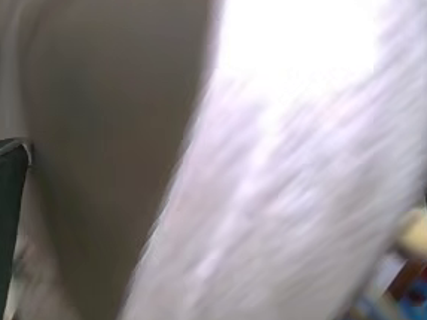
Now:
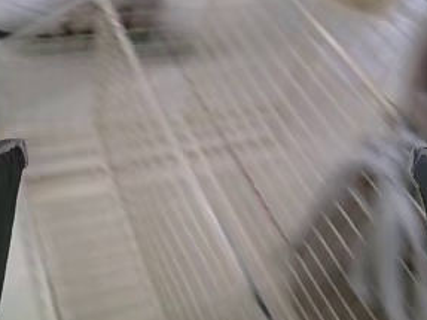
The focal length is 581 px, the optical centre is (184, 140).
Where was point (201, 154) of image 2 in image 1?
out of view
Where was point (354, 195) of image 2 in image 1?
out of view
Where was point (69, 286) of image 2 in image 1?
out of view
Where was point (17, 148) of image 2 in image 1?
on the gripper
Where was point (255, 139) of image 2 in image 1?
hidden
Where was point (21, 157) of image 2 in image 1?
on the gripper
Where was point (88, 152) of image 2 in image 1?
out of view
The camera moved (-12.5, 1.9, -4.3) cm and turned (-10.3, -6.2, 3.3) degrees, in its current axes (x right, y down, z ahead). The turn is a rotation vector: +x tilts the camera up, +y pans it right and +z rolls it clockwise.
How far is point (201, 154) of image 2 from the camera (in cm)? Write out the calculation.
Same point in image 1: out of view, so can't triangulate
Depth ≈ 41.9 cm
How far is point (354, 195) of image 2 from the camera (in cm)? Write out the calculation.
Same point in image 1: out of view, so can't triangulate
Depth ≈ 24.3 cm
